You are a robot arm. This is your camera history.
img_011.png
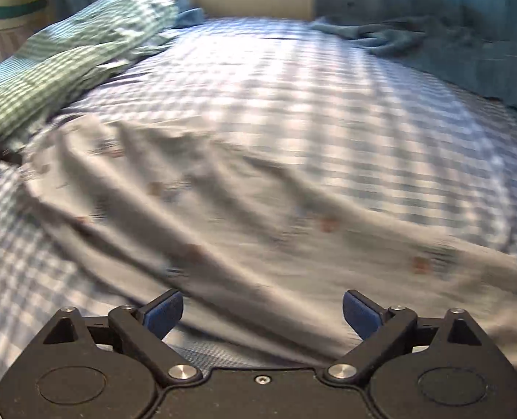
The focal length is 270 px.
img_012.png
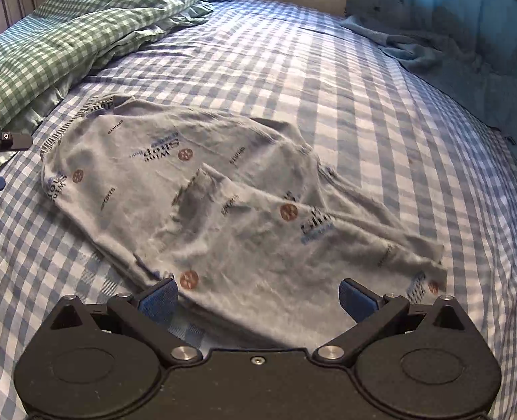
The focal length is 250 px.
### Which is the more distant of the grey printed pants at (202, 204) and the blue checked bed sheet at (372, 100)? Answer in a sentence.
Between the grey printed pants at (202, 204) and the blue checked bed sheet at (372, 100), the more distant from the lens is the blue checked bed sheet.

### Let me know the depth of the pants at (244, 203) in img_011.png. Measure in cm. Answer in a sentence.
The depth of the pants at (244, 203) in img_011.png is 27.6 centimeters.

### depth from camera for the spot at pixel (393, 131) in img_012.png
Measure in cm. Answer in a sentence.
The spot at pixel (393, 131) in img_012.png lies at roughly 36.6 centimeters from the camera.

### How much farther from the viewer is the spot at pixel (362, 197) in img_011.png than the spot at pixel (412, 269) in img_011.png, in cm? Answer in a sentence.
The spot at pixel (362, 197) in img_011.png is more remote from the camera than the spot at pixel (412, 269) in img_011.png by 8.2 centimeters.

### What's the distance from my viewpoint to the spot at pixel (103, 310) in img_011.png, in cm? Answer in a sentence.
From the lens, the spot at pixel (103, 310) in img_011.png is about 21.9 centimeters away.

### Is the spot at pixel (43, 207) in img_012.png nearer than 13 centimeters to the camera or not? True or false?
false

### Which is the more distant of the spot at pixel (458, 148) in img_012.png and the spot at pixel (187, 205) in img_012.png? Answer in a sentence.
Of the two, the spot at pixel (458, 148) in img_012.png and the spot at pixel (187, 205) in img_012.png, the farther is the spot at pixel (458, 148) in img_012.png.

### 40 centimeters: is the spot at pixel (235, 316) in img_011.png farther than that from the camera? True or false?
false

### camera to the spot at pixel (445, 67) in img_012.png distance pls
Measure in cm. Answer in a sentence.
The estimated depth of the spot at pixel (445, 67) in img_012.png from the camera is 59.3 centimeters.

